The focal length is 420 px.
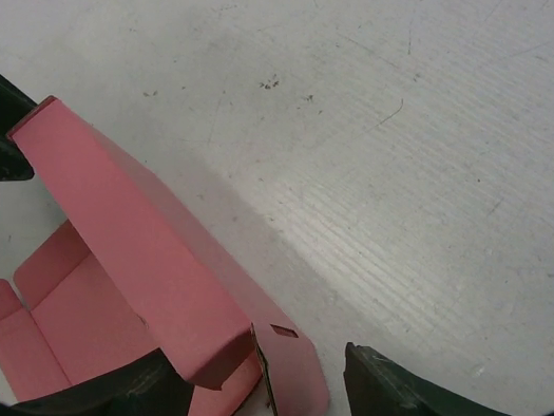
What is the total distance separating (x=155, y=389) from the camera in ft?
0.31

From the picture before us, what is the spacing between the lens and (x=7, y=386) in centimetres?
21.6

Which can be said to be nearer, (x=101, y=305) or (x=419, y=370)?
(x=419, y=370)

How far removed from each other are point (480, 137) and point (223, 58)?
15.4 centimetres

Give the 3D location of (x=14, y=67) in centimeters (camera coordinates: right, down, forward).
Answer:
(-19.9, -10.7, 30.7)

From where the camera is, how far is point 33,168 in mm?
150

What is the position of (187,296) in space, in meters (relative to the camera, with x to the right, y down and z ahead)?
(-0.025, 0.025, 0.116)

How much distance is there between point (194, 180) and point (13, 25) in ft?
0.76

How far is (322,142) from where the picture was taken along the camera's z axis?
217mm

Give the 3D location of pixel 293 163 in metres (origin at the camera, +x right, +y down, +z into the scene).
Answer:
(0.009, -0.023, 0.217)

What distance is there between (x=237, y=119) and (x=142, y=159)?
0.06 m

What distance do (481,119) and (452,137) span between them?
0.054 feet

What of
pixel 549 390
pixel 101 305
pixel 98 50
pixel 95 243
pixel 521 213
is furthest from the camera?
pixel 98 50

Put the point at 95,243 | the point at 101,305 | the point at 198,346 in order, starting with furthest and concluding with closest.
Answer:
the point at 101,305 → the point at 95,243 → the point at 198,346

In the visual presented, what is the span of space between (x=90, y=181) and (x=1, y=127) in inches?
2.71

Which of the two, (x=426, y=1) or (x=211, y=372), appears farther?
(x=426, y=1)

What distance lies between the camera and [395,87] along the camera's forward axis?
21.7cm

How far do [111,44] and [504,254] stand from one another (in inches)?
10.81

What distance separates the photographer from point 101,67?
28.1cm

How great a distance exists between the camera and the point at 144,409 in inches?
3.45

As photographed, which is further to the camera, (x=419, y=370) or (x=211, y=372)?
(x=419, y=370)

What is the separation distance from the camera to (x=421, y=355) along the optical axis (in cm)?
17.1

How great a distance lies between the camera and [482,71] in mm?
207
